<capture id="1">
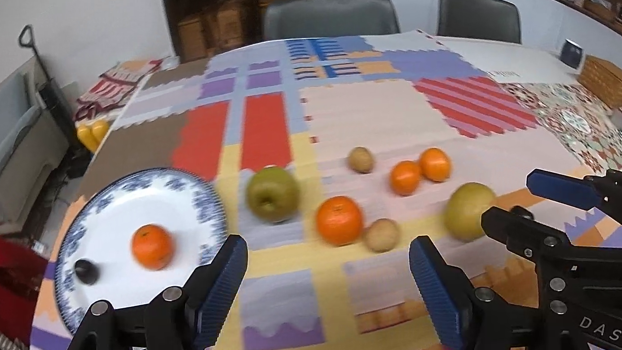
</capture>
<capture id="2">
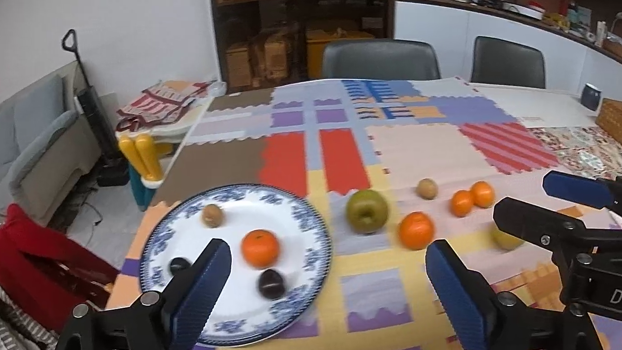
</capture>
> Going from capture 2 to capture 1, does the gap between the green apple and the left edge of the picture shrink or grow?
shrink
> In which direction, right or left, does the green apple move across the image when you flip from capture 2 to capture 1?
left
